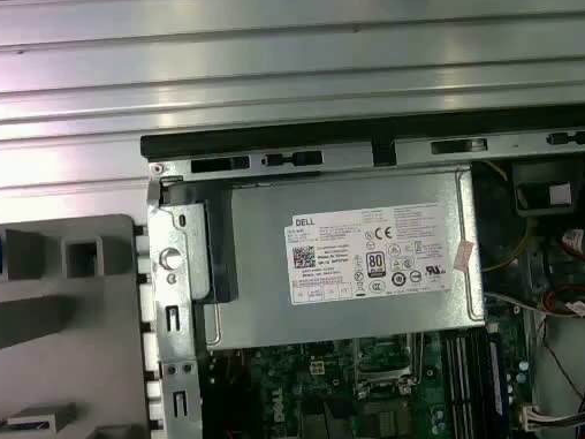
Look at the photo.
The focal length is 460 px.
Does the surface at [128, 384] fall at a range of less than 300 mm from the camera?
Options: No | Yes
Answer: No
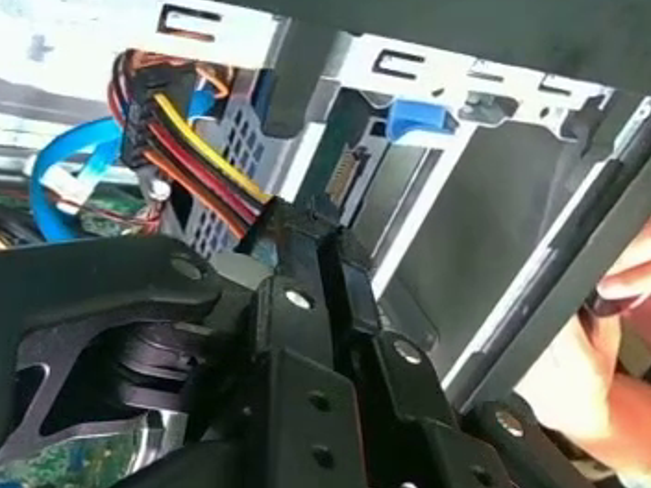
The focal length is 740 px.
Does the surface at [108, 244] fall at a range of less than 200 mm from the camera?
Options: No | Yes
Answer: Yes
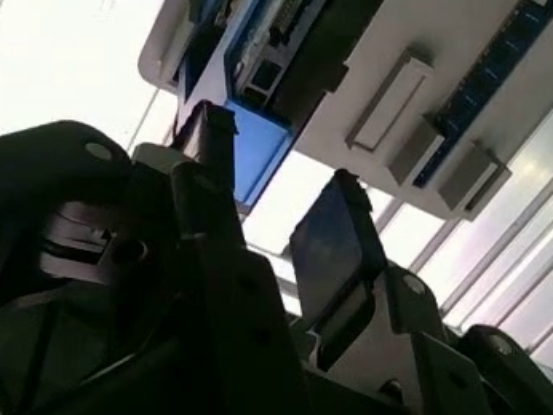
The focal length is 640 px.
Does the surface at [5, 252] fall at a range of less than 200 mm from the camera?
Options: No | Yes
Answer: Yes
